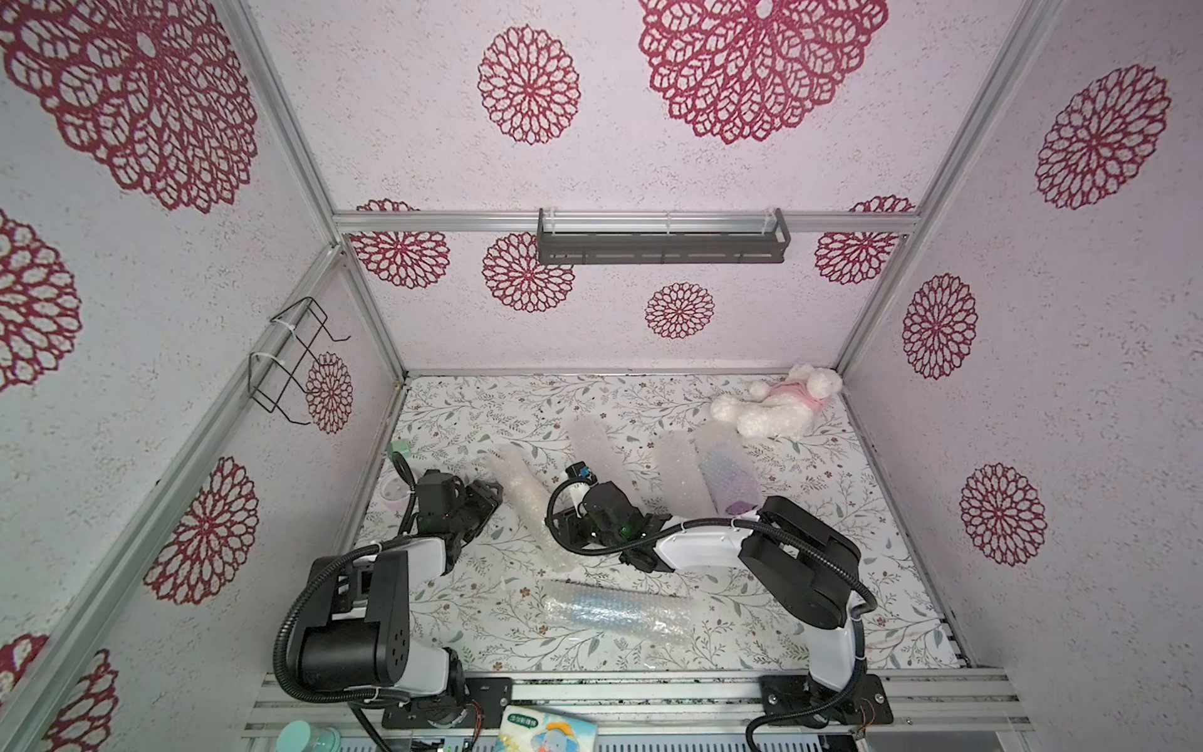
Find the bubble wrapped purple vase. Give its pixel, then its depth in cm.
(730, 475), 93.0 cm
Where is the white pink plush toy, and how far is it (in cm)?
(777, 411), 101.0 cm
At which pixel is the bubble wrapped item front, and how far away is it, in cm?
(670, 616), 80.3 cm
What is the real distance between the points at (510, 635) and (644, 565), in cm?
30.9
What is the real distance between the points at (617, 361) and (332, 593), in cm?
91.8
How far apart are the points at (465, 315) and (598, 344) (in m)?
0.341
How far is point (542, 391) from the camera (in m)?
1.200
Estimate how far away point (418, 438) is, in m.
1.106
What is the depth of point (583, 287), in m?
1.092
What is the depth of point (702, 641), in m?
0.818
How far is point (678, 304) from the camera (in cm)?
113.7
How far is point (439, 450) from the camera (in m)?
1.080
